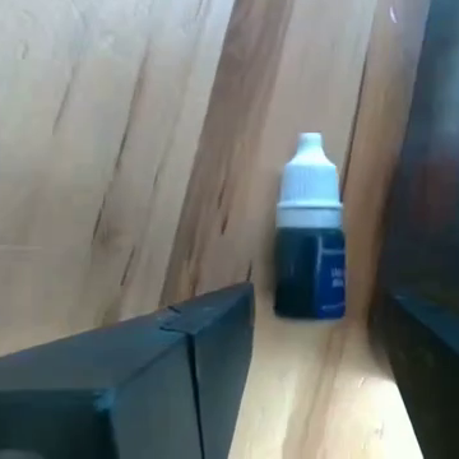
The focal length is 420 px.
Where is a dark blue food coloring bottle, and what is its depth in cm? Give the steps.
Pixel: (313, 260)
Endpoints: (309, 133), (309, 318)
Size in the image = 318 - 133 = 185 px
True size ~ 5.0 cm
Depth = focal length * true size / size in the image = 420 * 5.0 / 185 = 11.4 cm
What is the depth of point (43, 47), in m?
0.09
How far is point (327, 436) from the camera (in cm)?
12.2
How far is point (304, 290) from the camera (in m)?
0.11
